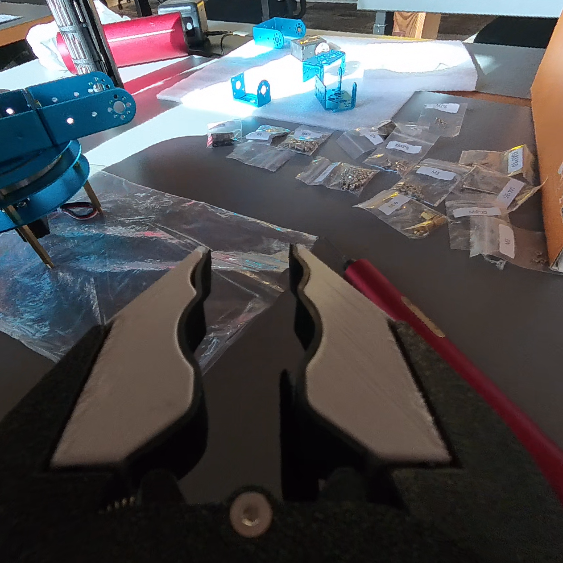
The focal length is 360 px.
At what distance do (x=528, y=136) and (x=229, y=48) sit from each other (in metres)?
0.490

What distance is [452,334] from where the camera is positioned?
0.690ft

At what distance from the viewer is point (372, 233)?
0.272m

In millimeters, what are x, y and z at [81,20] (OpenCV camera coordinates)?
(-248, -320, 426)

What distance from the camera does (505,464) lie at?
64 mm

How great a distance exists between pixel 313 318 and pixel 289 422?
0.102 m

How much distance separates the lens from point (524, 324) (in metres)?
0.213

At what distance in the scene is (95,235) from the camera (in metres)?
0.292

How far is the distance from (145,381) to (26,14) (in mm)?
1426

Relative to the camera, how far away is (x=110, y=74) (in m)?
0.480

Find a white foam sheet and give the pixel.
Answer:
(406, 65)

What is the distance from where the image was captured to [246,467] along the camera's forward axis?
0.547ft

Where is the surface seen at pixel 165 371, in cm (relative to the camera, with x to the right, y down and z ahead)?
(-2.6, 2.0, 7.7)

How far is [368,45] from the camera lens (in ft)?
1.588
